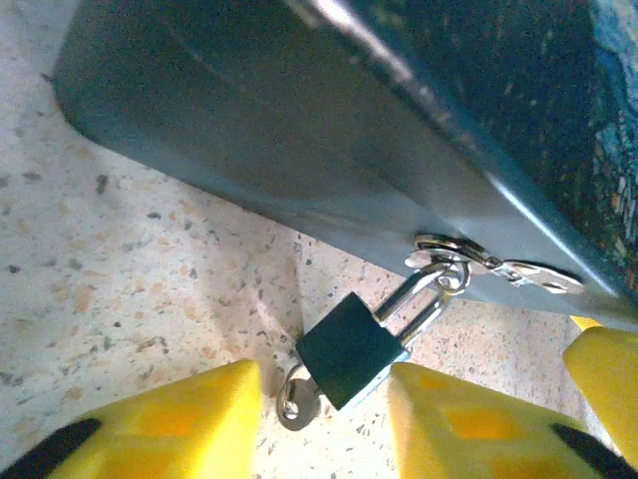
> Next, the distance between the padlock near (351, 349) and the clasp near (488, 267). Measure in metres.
0.039 metres
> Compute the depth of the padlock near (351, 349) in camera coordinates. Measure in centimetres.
9.9 centimetres
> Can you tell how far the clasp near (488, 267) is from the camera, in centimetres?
8.6 centimetres
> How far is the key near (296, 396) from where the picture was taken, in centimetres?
11.3 centimetres
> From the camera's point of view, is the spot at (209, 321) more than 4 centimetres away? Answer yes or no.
yes
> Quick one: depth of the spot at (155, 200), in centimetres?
9.1 centimetres
